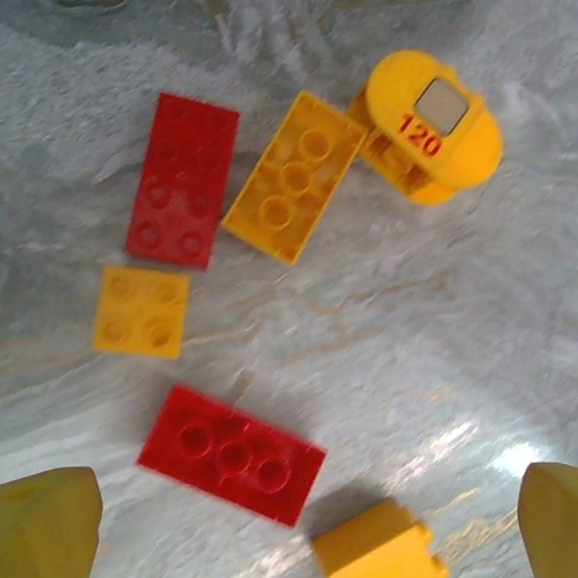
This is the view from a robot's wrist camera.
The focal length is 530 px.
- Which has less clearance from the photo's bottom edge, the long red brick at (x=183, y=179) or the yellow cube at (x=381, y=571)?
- the yellow cube
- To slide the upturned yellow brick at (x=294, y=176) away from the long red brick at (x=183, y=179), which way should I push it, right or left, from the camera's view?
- right
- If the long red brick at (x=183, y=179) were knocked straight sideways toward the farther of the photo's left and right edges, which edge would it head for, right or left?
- right
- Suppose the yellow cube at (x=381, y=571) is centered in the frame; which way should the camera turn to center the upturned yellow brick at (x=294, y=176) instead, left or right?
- left
